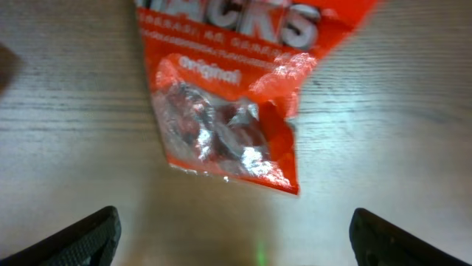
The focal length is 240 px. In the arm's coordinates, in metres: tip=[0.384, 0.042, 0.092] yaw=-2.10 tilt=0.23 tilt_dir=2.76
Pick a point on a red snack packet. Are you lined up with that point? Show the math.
Red snack packet: pixel (234, 51)
Where the gripper would land: (230, 99)
Error right in the image: about 0.004 m
Error up in the image: about 0.034 m
Image right, in the arm's axes = (cos(yaw), sin(yaw)) = (cos(-2.10), sin(-2.10)) = (-0.505, -0.863)
Image up, in the arm's axes = (-sin(yaw), cos(yaw)) = (0.863, -0.505)
Move = error right * image right + error up * image up = 0.004 * (-0.505, -0.863) + 0.034 * (0.863, -0.505) = (0.027, -0.021) m
New position = tip + move = (0.384, 0.042) + (0.027, -0.021) = (0.411, 0.021) m
Length of the move = sqrt(0.027^2 + (-0.021)^2) = 0.034 m
Lined up (within 0.02 m)? 0.034 >= 0.02, so no
